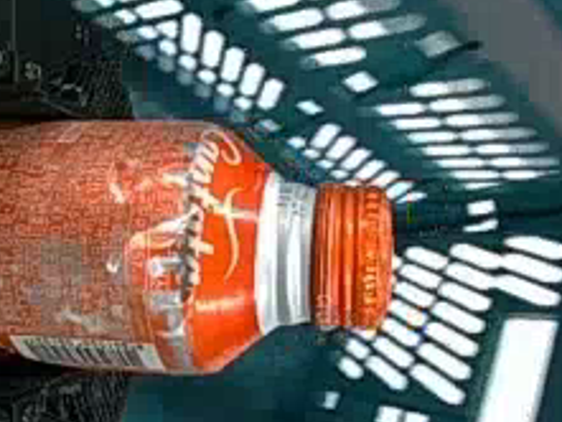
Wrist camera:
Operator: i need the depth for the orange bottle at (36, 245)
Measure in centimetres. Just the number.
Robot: 14.3
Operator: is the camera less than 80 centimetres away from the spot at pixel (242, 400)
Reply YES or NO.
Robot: YES
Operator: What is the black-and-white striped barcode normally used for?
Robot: It is scanned to identify a product, such as at a shop checkout.
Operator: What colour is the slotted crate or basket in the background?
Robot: It is dark teal.
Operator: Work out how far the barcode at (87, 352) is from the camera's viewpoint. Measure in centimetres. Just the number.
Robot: 14.8
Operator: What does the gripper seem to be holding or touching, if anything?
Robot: Apparently the bottle, though the grip itself isn't clearly visible.
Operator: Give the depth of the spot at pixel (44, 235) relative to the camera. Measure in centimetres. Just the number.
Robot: 14.3
